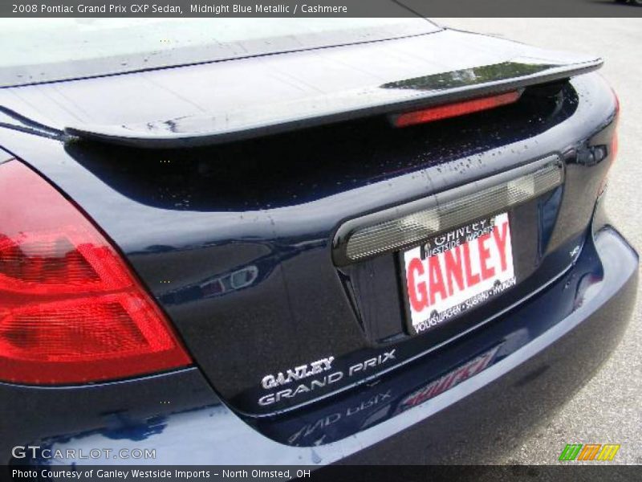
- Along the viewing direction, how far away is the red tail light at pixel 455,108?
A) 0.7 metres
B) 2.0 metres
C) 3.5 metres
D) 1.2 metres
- B
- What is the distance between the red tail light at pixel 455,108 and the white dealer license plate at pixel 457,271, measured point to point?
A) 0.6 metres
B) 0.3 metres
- B
